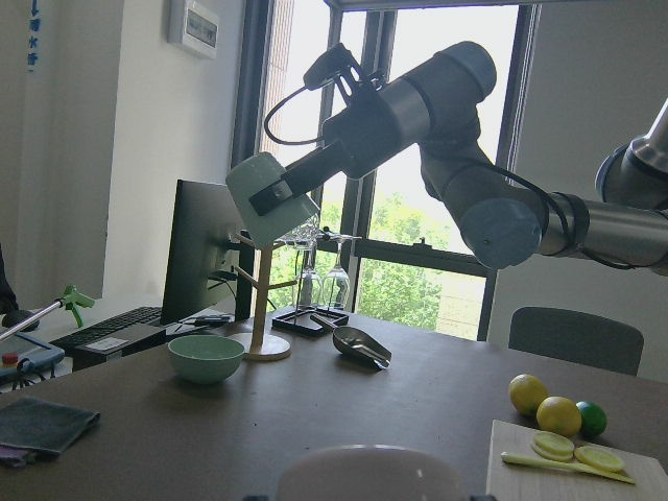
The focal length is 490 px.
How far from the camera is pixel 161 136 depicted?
7.747 feet

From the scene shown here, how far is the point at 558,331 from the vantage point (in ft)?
5.704

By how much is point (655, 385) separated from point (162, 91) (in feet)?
7.349

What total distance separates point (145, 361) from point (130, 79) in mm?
1625

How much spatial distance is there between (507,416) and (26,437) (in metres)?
0.733

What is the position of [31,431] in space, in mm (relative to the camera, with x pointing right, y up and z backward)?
(-380, -224, -606)

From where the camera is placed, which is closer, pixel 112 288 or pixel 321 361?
pixel 321 361

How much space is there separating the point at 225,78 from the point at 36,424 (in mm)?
2473

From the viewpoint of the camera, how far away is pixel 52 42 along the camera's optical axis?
6.758ft

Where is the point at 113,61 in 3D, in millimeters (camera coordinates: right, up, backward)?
(-927, 807, -2032)

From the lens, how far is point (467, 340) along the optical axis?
132.0cm

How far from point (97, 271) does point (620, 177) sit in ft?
6.851

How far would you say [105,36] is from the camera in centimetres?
202.6

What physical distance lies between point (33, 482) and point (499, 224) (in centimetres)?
57.1

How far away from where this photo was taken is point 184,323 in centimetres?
124.2

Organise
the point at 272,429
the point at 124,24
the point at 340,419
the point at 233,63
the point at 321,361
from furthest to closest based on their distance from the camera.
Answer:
the point at 233,63 → the point at 124,24 → the point at 321,361 → the point at 340,419 → the point at 272,429

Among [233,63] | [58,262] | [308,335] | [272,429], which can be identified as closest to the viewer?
[272,429]

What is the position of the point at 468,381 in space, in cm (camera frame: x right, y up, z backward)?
(27.7, -26.5, -100.6)

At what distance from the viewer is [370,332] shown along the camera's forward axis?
1293mm

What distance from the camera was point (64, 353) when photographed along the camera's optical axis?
107.6cm

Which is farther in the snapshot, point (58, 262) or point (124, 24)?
point (58, 262)

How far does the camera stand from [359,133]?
0.518 meters
